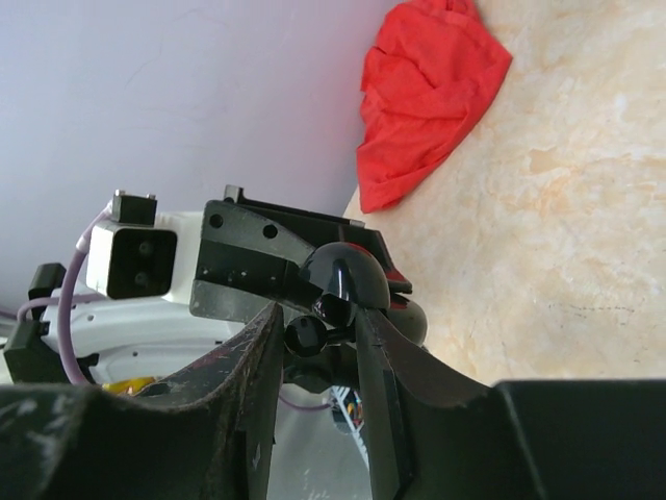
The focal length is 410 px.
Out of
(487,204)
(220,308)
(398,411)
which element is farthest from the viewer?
(487,204)

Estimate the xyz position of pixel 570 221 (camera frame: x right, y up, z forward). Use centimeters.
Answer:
(21.8, 2.9, 37.1)

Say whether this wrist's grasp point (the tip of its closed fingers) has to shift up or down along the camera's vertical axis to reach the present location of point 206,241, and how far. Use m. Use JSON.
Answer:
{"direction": "up", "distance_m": 0.027}

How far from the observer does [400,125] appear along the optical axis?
22.57 inches

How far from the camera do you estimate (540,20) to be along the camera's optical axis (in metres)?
0.46

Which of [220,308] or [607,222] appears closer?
[220,308]

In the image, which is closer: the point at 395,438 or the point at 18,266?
the point at 395,438

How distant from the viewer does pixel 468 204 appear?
0.48 m

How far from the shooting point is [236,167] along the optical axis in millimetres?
704

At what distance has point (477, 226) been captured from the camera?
46.5 centimetres

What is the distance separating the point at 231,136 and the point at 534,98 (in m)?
0.46

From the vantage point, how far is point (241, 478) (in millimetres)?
73

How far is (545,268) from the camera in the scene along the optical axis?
38.1cm

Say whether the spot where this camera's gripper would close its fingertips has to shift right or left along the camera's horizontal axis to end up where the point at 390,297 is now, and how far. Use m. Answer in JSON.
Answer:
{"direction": "right", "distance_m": 0.026}

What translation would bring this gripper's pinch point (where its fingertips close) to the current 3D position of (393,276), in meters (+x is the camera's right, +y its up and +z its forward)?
(0.030, 0.010, 0.029)

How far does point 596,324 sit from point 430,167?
0.29 meters

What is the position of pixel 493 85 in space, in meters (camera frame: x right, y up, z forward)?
(0.195, 0.203, 0.490)

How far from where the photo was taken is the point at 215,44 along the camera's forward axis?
1.991 ft

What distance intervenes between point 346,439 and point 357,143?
1.640ft

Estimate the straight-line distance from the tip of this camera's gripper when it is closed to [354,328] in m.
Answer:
0.01

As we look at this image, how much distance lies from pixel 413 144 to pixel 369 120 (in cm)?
12.4

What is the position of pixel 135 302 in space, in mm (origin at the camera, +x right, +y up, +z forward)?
(-180, -45, 370)

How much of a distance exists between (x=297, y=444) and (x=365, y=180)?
0.44 m

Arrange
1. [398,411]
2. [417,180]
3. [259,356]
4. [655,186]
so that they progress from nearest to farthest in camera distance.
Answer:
[398,411], [259,356], [655,186], [417,180]

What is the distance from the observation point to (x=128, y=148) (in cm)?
63.3

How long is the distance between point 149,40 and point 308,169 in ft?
1.03
